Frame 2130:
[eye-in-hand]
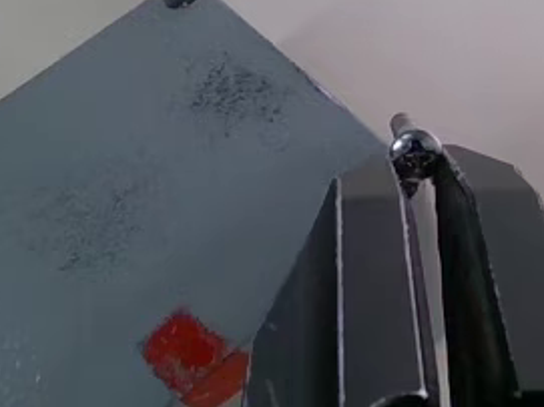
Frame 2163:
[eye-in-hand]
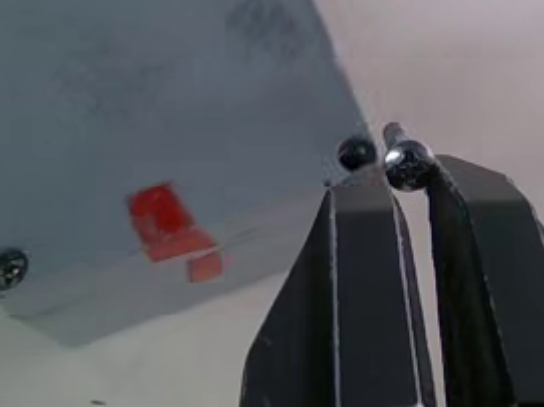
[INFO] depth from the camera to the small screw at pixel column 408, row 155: 9.9 centimetres
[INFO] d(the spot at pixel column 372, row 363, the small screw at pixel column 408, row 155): 4.1 centimetres
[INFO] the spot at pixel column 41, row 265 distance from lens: 14.6 centimetres
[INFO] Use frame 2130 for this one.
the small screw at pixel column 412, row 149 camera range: 10.6 centimetres
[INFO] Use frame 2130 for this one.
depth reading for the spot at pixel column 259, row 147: 13.0 centimetres
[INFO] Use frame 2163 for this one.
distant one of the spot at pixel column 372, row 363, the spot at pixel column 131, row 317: The spot at pixel column 131, row 317
